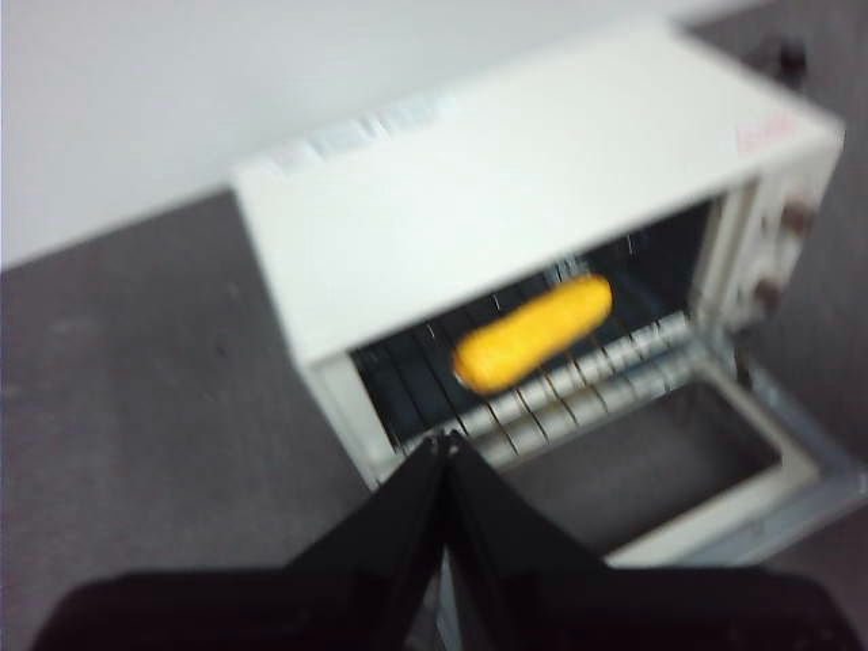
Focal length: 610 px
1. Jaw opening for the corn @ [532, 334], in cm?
4.4 cm
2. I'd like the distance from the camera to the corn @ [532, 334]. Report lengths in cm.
41.7 cm
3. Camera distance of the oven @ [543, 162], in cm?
39.2 cm
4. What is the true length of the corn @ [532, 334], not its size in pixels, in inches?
5.0 in
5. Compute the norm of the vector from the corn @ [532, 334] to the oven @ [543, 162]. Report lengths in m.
0.113 m
